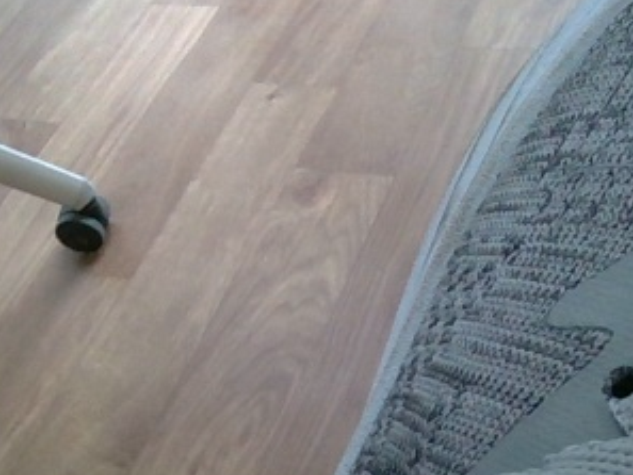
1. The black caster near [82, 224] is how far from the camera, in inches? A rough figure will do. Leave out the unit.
33
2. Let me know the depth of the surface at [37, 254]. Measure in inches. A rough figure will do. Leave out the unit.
35
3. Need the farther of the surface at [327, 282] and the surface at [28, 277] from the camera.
surface at [28, 277]
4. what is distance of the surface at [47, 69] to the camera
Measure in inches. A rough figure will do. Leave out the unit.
44
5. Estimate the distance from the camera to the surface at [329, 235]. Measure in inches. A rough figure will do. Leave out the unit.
30
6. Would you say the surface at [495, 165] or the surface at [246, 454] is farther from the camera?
surface at [246, 454]
